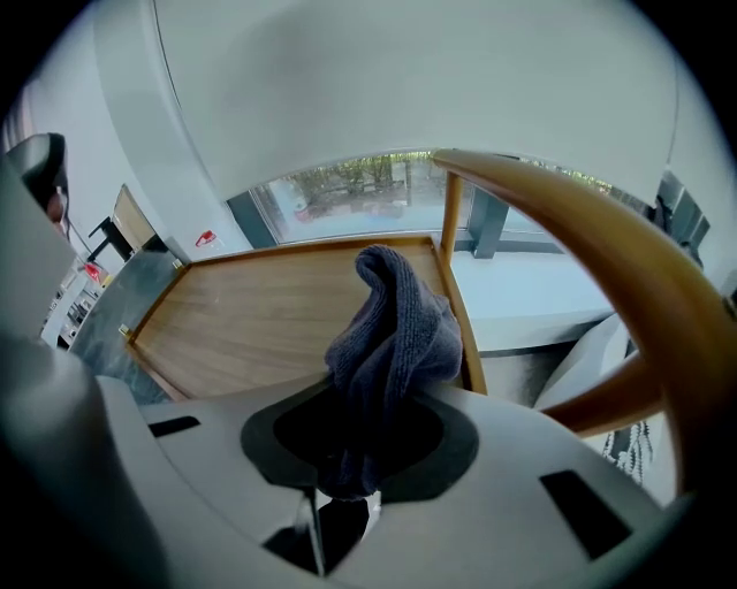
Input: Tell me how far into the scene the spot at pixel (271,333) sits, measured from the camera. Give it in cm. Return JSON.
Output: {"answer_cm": 19.4}
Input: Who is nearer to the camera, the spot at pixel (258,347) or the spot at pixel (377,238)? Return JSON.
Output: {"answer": "spot at pixel (258,347)"}
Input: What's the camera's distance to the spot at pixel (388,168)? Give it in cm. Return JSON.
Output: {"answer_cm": 59.6}
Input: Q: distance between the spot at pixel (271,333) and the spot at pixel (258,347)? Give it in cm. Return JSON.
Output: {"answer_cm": 2.4}
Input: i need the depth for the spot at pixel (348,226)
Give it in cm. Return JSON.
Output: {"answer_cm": 79.7}
